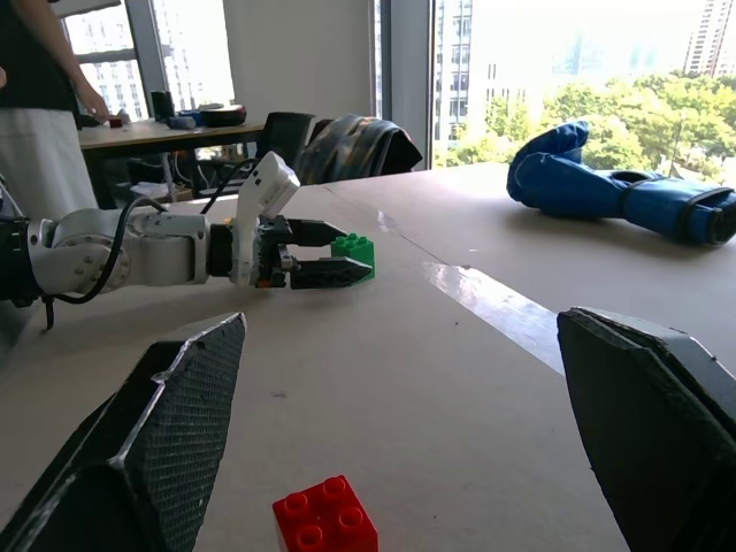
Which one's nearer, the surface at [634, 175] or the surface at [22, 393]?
the surface at [22, 393]
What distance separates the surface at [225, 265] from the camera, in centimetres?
39.3 cm
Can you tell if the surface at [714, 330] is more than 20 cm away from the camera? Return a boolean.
true
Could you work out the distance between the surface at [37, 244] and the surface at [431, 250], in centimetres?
36.4 cm
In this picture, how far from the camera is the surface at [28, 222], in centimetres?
35.3 cm
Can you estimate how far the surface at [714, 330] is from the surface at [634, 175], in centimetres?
29.2 cm
